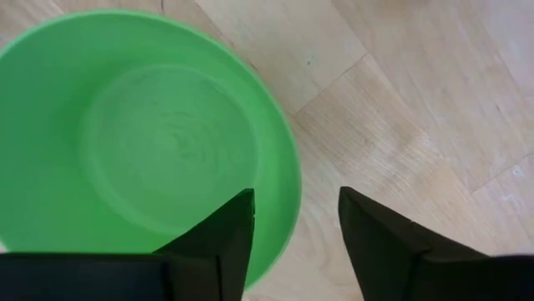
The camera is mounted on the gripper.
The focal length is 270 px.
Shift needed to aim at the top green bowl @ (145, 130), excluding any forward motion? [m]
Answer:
0.071 left / 0.019 up
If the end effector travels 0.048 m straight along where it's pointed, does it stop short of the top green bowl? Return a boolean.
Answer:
False
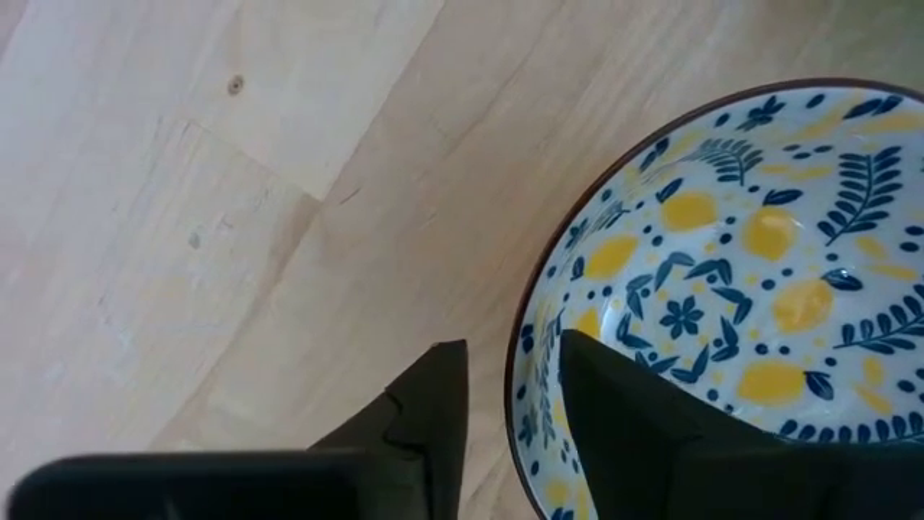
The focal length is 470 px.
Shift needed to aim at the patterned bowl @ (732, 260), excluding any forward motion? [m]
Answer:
0.064 right / 0.012 up
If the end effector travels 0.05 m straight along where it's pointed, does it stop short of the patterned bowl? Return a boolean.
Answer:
False
